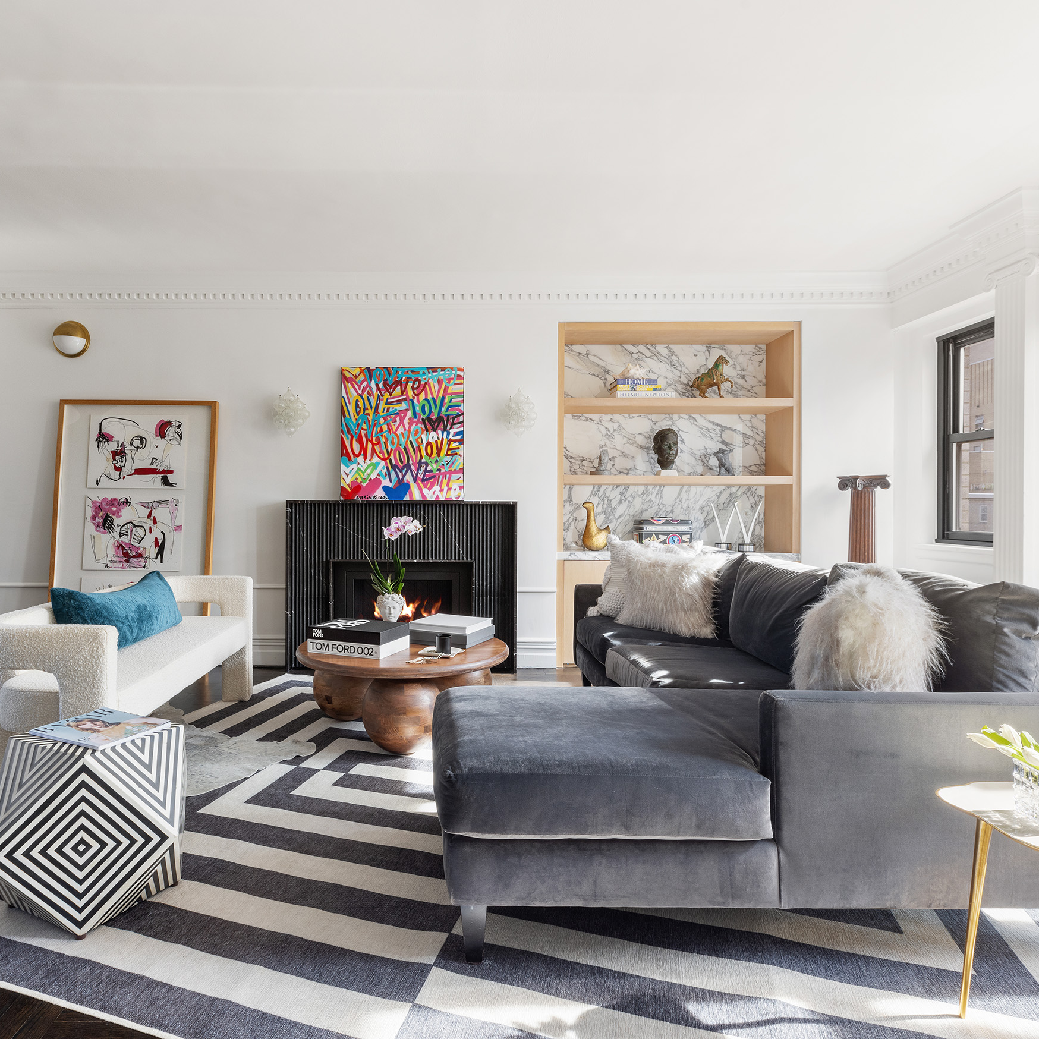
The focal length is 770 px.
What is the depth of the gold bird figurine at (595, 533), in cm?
495.3
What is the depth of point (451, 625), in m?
3.357
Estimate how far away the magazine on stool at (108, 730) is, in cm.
201.4
